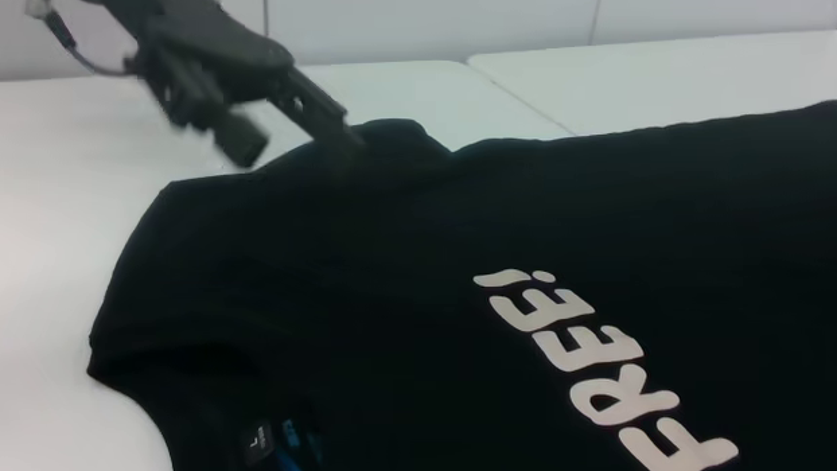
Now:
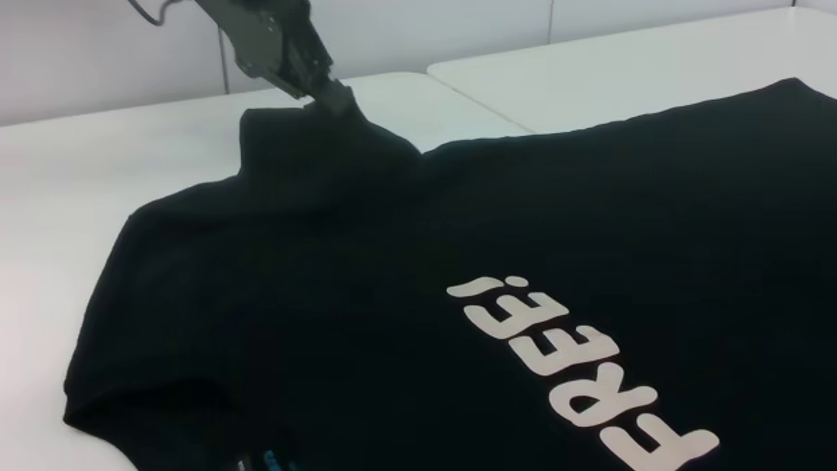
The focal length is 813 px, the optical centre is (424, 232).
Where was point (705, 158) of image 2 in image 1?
[741, 171]
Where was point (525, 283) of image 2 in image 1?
[552, 279]
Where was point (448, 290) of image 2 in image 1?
[475, 278]
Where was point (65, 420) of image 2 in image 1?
[88, 372]
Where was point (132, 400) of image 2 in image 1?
[156, 358]
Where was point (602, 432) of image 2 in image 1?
[621, 432]
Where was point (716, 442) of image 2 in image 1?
[735, 451]
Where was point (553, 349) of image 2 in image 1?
[577, 346]
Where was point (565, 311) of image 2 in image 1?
[591, 310]
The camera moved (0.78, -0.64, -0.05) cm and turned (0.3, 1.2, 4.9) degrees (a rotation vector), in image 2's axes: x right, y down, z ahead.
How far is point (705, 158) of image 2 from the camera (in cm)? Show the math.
Match in image 1: (741, 171)
Lens distortion: small
Corrected for the turn = (741, 171) rotated by (-0.3, -1.2, -4.9) degrees = (715, 150)
Disparity in x = 715 − 705 = 10 px
Pixels from centre = 715 − 424 = 291 px
Depth = (focal length × move right − pixels from centre × move ahead) / disparity = (813 × 0.78 − 291 × (-0.05)) / 10 = (634.14 − (-14.55)) / 10 = 648.69 / 10 = 64.9 cm
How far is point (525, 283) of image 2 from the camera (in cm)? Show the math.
Match in image 1: (552, 279)
Lens distortion: small
Corrected for the turn = (552, 279) rotated by (-0.3, -1.2, -4.9) degrees = (538, 273)
Disparity in x = 538 − 525 = 13 px
Pixels from centre = 538 − 424 = 114 px
Depth = (focal length × move right − pixels from centre × move ahead) / disparity = (813 × 0.78 − 114 × (-0.05)) / 13 = (634.14 − (-5.7)) / 13 = 639.84 / 13 = 49.2 cm
